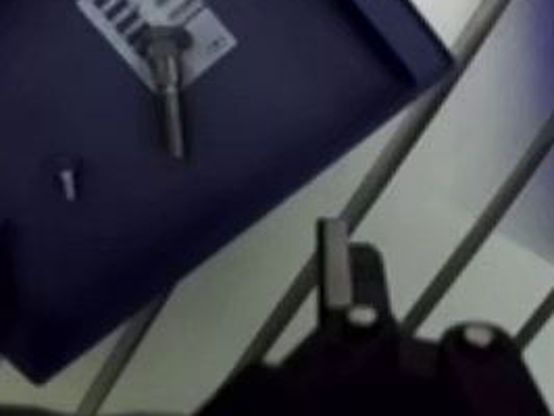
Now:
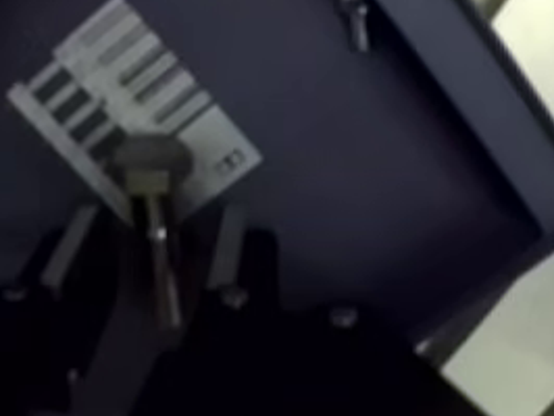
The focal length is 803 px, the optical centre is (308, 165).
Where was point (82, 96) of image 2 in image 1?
[123, 3]
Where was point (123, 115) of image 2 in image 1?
[149, 14]
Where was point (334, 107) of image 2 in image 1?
[281, 8]
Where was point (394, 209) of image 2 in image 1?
[325, 77]
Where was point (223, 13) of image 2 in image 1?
out of view
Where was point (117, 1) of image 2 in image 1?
out of view
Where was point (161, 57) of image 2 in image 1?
out of view
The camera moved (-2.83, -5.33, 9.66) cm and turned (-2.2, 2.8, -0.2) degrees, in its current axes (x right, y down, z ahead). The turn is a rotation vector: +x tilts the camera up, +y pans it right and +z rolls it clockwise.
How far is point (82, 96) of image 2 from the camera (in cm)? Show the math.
In image 1: (123, 3)
Lens distortion: too large to triangulate
Depth by eye ~ 17.5 cm
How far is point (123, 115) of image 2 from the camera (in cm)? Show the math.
In image 1: (149, 14)
Lens distortion: small
Without the rotation = (149, 14) rotated by (2.2, -2.8, 0.2) degrees = (107, -21)
Disparity in y = -21 - 115 = -136 px
Pixels from centre = -21 - 165 = -186 px
Depth = (focal length * move down - pixels from centre * move ahead) / disparity = (803 * (-5.33) - (-186) * 9.66) / (-136) = (-4279.99 - (-1796.76)) / (-136) = -2483.23 / (-136) = 18.3 cm
